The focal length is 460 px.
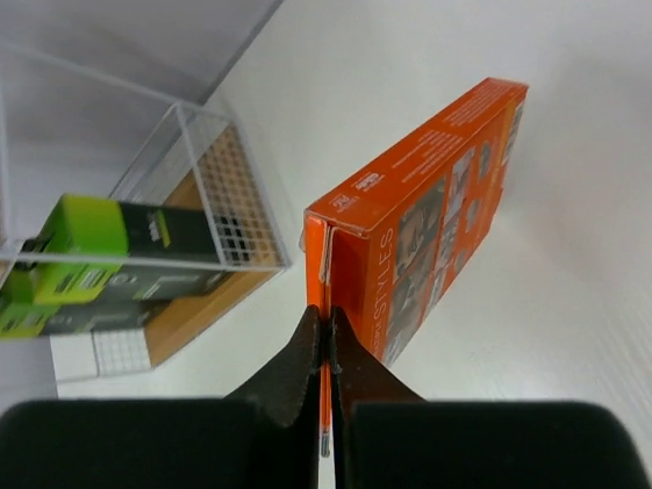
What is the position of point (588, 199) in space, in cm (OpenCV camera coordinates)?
(16.7, -2.9, 28.6)

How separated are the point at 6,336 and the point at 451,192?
0.527 m

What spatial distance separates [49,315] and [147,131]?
272 millimetres

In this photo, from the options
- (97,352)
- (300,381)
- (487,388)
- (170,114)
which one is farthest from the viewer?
(97,352)

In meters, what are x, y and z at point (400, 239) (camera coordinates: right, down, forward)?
(0.025, -0.002, 0.155)

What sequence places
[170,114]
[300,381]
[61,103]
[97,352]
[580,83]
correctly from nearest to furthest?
1. [300,381]
2. [580,83]
3. [61,103]
4. [170,114]
5. [97,352]

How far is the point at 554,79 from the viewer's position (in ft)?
0.995

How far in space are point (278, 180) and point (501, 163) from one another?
0.275 meters

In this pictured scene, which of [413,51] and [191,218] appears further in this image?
[191,218]

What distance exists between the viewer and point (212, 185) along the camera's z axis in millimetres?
530

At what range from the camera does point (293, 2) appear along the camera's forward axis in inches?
18.89

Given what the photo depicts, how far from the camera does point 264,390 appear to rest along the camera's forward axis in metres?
0.081

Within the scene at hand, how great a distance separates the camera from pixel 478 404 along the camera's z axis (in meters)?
0.033

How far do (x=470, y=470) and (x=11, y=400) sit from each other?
109.0 centimetres

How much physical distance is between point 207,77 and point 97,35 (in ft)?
0.428

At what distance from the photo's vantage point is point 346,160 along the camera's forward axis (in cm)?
42.0

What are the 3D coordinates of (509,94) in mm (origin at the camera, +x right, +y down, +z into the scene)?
(91, -74, 223)

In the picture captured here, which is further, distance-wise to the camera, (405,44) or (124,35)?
(124,35)

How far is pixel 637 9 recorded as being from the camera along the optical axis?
0.900ft

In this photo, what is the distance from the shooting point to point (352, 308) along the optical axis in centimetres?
14.9

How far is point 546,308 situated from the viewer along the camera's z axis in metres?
0.299

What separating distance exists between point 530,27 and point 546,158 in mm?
95

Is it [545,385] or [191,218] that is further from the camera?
[191,218]
